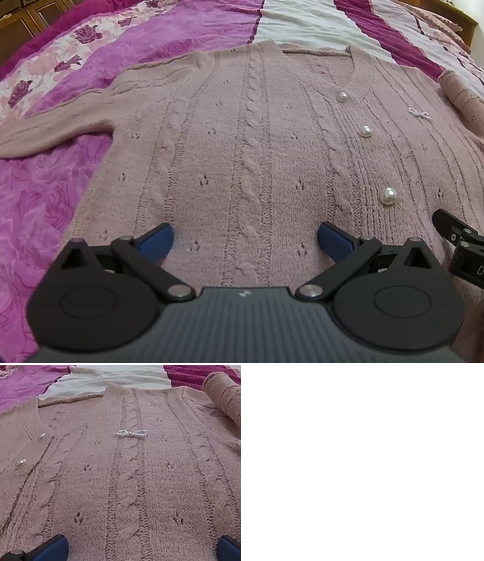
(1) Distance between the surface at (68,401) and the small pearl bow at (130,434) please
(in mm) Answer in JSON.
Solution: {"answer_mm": 189}
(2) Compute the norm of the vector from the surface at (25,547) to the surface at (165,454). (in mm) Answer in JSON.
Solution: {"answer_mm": 138}
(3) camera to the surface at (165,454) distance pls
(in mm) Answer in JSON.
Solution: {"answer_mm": 205}
